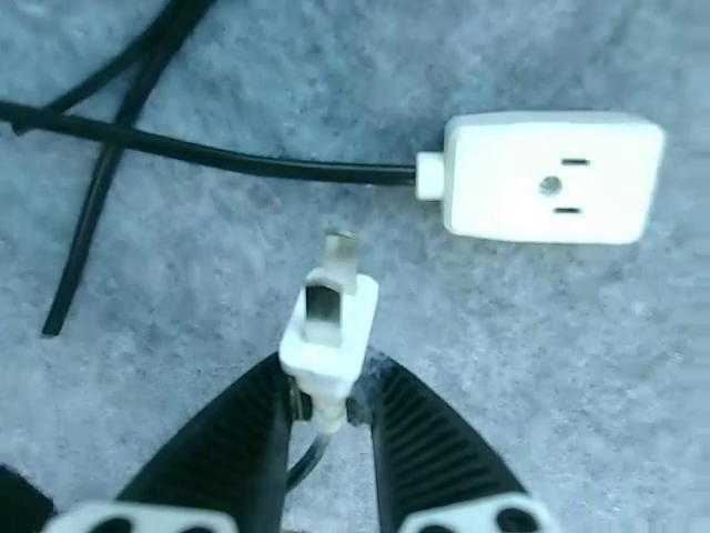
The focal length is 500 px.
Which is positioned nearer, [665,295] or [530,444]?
[665,295]

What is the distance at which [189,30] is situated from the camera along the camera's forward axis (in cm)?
12.9

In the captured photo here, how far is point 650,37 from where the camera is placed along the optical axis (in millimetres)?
129

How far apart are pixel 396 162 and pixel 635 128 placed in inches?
2.36

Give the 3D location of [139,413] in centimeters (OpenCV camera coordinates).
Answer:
(-8.1, 5.2, 17.9)

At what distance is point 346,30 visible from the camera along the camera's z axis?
129mm

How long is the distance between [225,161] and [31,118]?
54mm

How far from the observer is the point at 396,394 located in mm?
109

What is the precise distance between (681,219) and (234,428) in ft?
0.446

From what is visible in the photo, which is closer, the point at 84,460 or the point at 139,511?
the point at 139,511

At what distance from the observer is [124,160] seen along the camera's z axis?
0.142 metres

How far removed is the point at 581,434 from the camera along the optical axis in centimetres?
18.1

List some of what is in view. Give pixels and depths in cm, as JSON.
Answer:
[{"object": "white plug", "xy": [330, 322], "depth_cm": 10.4}, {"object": "single outlet", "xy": [549, 179], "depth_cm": 12.7}]

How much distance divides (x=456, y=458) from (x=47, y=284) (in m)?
0.138

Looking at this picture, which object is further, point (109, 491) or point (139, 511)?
point (109, 491)

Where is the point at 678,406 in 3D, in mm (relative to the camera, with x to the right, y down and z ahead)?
(108, 49, 175)

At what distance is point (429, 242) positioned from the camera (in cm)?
15.1

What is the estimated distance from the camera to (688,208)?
0.480 feet
